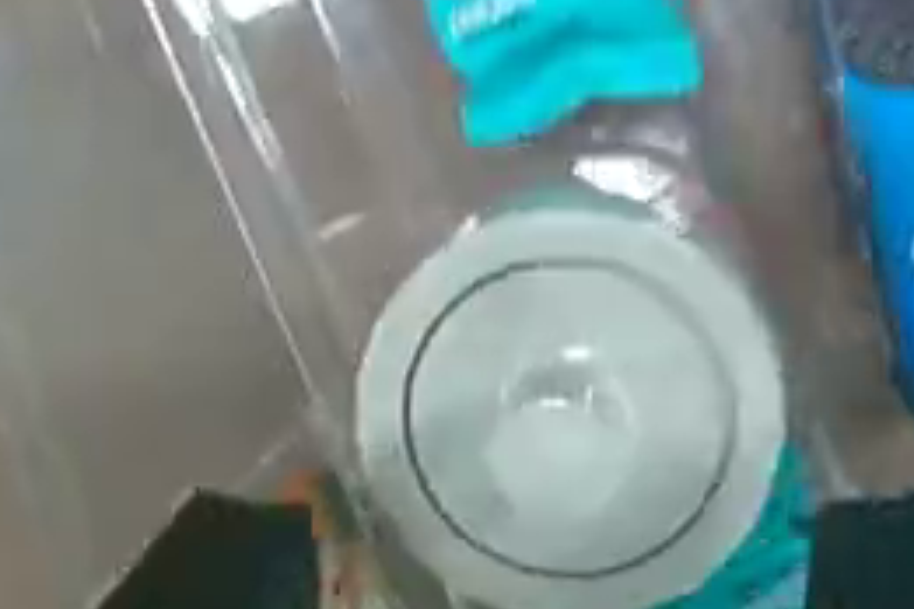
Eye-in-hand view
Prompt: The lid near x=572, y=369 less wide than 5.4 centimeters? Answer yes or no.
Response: no

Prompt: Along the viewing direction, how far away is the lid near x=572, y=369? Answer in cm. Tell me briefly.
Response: Close to 24.6 centimeters.

